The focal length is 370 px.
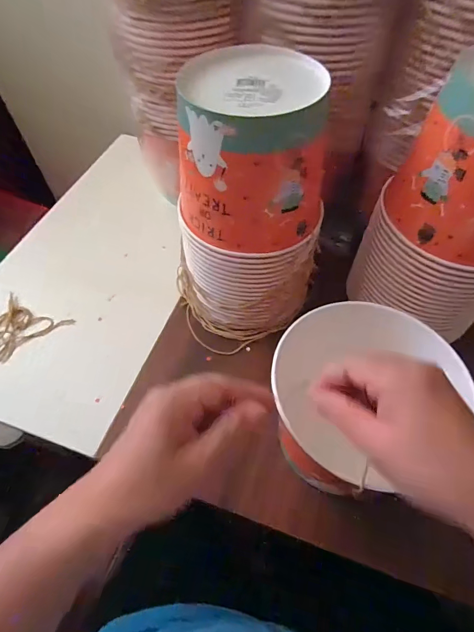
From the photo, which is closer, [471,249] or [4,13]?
[471,249]

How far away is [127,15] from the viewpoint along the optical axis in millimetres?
412

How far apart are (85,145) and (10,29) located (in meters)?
0.320

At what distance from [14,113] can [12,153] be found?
112 millimetres

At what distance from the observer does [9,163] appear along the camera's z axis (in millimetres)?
1049

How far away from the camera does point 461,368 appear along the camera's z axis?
0.313m

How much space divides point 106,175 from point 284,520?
2.153ft

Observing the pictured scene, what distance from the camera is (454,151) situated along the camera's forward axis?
303mm

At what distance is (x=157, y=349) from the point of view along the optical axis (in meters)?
0.462

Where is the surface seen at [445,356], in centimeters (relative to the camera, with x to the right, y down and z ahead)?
(18.1, 3.5, 32.2)

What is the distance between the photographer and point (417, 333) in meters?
0.334

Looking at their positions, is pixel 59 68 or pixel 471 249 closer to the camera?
pixel 471 249

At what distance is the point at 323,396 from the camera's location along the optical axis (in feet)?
0.801

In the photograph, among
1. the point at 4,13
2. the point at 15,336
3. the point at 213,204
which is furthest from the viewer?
the point at 4,13

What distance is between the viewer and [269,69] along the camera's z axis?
0.339 meters

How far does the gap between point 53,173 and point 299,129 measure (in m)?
1.057

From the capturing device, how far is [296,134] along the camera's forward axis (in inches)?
12.09

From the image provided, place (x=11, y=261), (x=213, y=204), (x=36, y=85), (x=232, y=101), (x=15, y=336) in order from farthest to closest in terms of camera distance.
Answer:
(x=36, y=85) → (x=11, y=261) → (x=15, y=336) → (x=213, y=204) → (x=232, y=101)

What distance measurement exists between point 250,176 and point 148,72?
0.265 meters

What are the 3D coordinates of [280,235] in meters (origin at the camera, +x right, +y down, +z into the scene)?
(0.044, -0.080, 0.371)

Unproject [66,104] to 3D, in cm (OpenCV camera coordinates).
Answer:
(-49.3, -61.1, 107.0)

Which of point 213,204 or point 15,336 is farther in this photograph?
point 15,336
